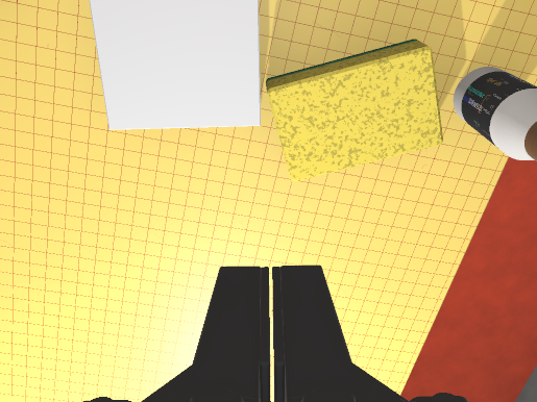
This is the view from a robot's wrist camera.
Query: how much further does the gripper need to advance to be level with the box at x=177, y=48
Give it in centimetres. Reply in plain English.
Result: For the fingertips to be even with the box at x=177, y=48, the arm must advance 23.4 cm.
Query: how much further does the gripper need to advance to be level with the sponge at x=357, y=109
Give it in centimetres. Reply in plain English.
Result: For the fingertips to be even with the sponge at x=357, y=109, the arm must advance 24.0 cm.
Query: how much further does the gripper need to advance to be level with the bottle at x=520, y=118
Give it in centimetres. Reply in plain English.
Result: For the fingertips to be even with the bottle at x=520, y=118, the arm must advance 19.5 cm.
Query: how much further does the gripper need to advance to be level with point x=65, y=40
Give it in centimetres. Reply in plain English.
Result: For the fingertips to be even with point x=65, y=40, the arm must advance 26.1 cm.
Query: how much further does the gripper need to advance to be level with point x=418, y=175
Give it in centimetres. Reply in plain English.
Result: For the fingertips to be even with point x=418, y=175, the arm must advance 27.4 cm.
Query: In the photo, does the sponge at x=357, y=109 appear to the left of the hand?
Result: no
